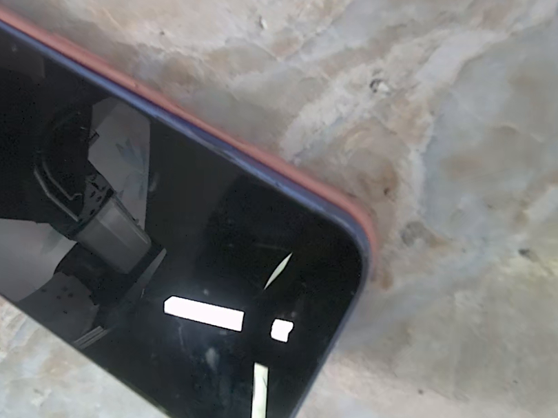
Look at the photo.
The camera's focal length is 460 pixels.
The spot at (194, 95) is 0.000 m above the table.
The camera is 0.120 m above the table.
